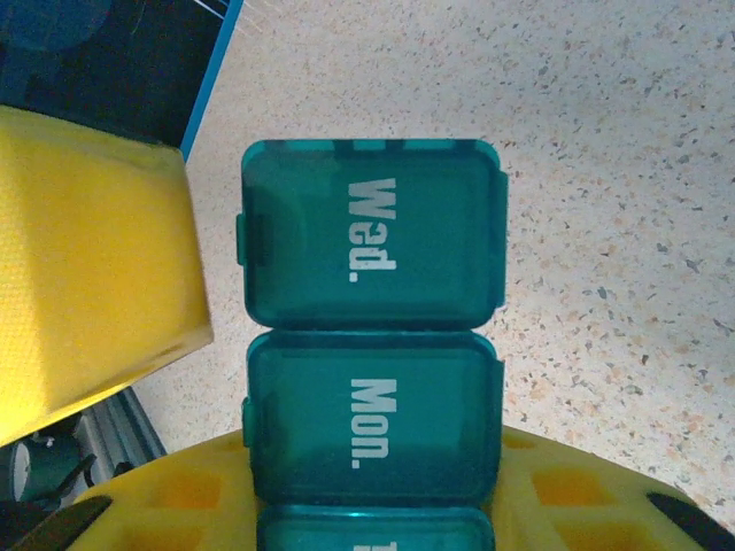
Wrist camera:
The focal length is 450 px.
> Along the camera's optical axis, how much farther is the speckled desk near (x=620, y=172) than the spot at pixel (x=668, y=452), in cm? Digits only.
3.3
> quick check: the spot at pixel (x=641, y=76) or the translucent teal rectangular pill box near (x=373, y=246) closer to cam?
translucent teal rectangular pill box near (x=373, y=246)
> What is the distance between the camera and the translucent teal-green pill box near (x=373, y=343), in cm? Digits only.
6.8
> Compute the depth of the spot at pixel (x=281, y=255) in camera coordinates. Report lengths in cm. Digits only.
6.8
> What's the distance to the spot at pixel (x=408, y=200) from the camera position, in cm? Digits only.
6.6
